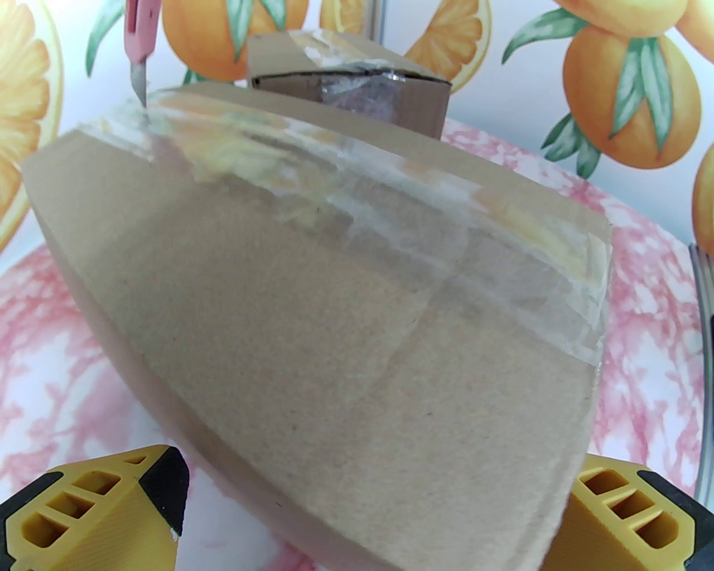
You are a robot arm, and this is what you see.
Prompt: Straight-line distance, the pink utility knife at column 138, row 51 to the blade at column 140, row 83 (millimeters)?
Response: 22 millimeters

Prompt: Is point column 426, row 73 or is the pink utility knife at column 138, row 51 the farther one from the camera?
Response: point column 426, row 73

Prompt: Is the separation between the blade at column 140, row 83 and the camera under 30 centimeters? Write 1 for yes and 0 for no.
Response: 1

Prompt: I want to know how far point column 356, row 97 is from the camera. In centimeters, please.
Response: 20.8 centimeters

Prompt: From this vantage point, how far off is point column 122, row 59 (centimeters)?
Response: 32.4 centimeters

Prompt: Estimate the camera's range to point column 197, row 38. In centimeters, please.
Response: 38.9 centimeters

